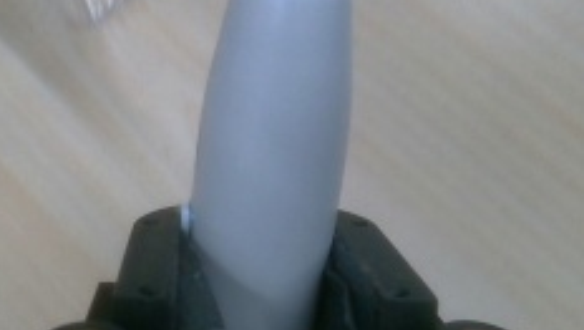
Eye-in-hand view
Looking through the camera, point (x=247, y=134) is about 82 mm away.
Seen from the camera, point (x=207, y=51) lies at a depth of 210 mm.
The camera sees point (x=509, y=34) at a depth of 226 mm.
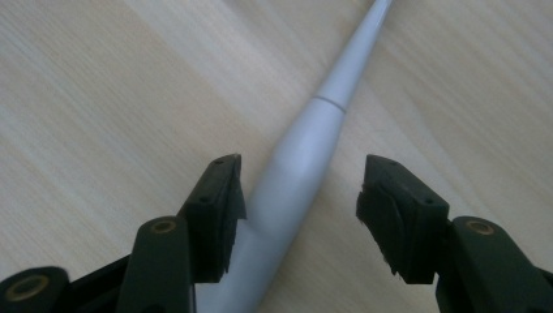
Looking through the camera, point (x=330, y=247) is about 135 mm away.
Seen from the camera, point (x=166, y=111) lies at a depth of 134 mm.
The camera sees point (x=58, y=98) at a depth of 132 mm.
